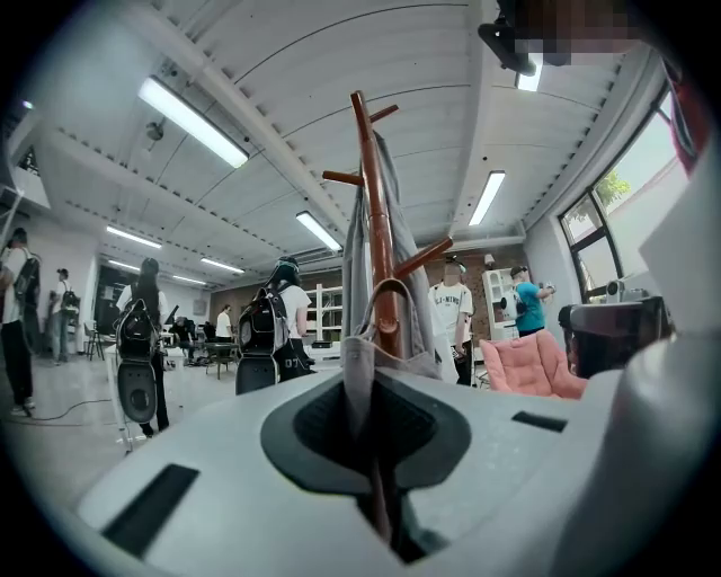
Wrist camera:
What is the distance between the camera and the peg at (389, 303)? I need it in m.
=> 0.22 metres or so.
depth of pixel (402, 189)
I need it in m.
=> About 2.23 metres from the camera.
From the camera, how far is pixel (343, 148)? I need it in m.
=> 1.54 metres or so.
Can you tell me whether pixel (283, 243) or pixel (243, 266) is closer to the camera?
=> The nearer one is pixel (283, 243).
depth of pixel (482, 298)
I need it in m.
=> It's roughly 3.17 metres from the lens.
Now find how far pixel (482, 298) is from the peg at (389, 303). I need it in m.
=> Close to 3.92 metres.
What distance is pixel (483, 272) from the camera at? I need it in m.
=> Roughly 3.24 metres.
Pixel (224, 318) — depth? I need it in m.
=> Looks like 3.42 metres.
